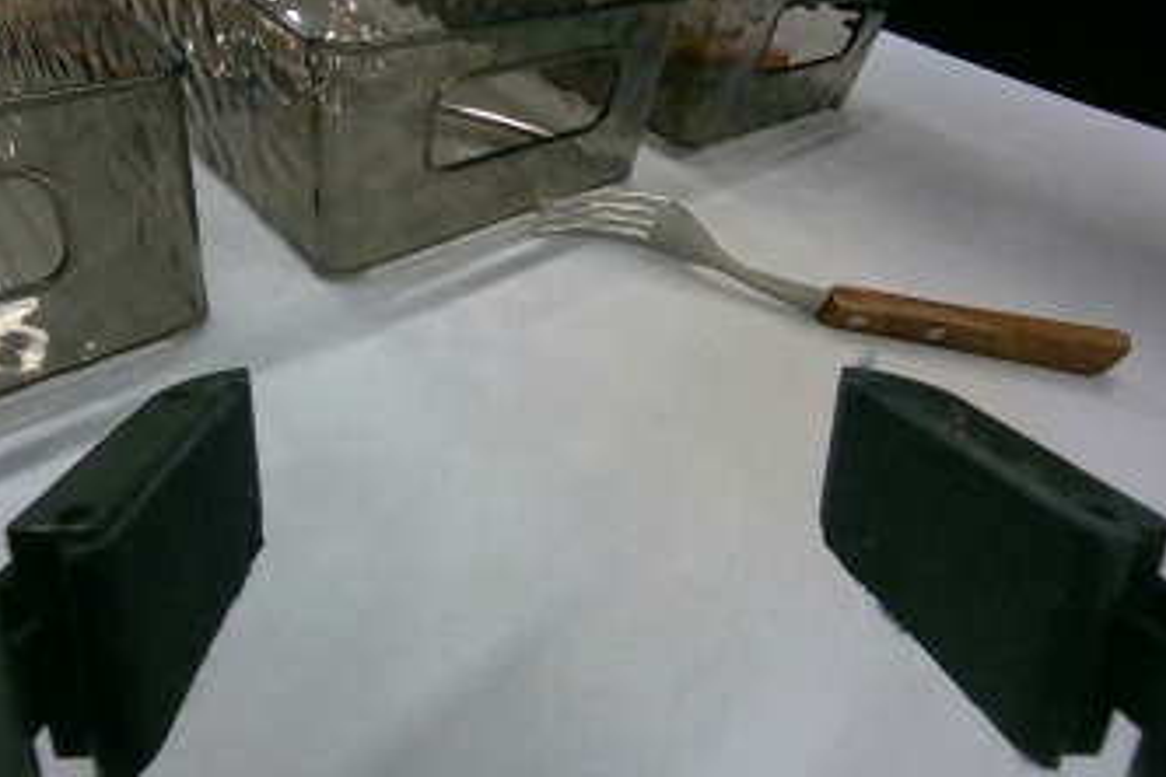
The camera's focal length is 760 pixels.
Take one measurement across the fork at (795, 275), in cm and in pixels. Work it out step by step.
Actual size ≈ 20.0 cm
Edge pixels: (544, 202), (1105, 367)
Size in the image = √((1105 − 544)² + (367 − 202)²) = 585 px
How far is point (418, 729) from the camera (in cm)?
14.7
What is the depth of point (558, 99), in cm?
34.4
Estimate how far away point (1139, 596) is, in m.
0.062
